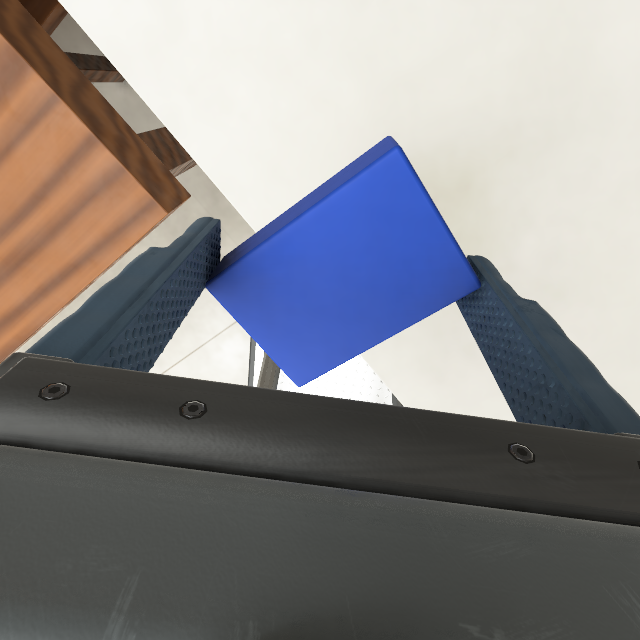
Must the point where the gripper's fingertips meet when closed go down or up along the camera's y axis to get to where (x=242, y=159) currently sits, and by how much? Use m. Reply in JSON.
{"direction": "up", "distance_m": 0.100}

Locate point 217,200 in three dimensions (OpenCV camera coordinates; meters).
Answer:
(-0.304, -0.355, 1.237)

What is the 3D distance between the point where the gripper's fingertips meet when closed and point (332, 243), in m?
0.035

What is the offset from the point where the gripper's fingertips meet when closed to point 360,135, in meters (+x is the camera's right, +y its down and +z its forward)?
(0.021, -0.114, 0.119)

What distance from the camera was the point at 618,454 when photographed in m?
0.077

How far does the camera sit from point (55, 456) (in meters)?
0.061

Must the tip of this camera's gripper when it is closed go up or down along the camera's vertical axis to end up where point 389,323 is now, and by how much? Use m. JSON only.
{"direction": "down", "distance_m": 0.031}

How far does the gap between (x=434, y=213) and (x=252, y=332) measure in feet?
0.312

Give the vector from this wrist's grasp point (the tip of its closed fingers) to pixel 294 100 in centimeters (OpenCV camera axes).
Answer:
(-3.0, -13.6, 10.9)

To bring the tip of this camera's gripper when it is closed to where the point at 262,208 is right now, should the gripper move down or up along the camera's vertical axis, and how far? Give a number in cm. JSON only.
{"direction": "up", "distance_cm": 6.6}

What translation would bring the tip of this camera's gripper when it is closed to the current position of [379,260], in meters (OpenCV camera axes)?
(0.014, 0.005, -0.032)

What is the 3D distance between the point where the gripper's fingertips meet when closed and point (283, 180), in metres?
0.168

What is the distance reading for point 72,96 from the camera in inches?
18.10

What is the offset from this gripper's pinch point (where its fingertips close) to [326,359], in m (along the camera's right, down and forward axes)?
(-0.007, 0.049, -0.006)

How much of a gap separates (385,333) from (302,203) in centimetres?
6.9

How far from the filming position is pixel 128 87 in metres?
1.100

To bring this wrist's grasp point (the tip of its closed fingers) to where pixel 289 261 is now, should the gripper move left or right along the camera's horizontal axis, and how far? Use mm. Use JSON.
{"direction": "left", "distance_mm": 23}

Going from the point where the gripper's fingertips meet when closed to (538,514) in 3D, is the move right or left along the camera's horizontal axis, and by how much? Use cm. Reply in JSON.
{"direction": "right", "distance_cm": 2.3}

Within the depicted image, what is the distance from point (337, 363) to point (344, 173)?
8.6 cm

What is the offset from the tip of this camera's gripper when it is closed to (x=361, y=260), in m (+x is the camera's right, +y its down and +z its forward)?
(0.007, 0.005, -0.032)
